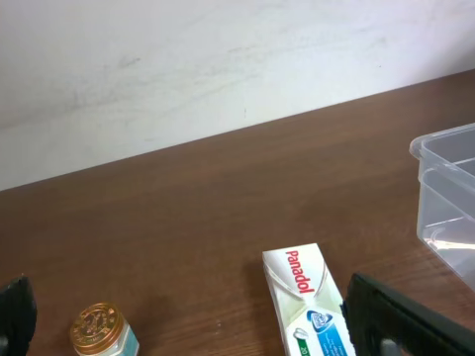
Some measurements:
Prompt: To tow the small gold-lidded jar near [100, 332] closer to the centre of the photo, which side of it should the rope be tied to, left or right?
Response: right

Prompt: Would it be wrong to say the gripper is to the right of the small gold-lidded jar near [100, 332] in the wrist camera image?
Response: no

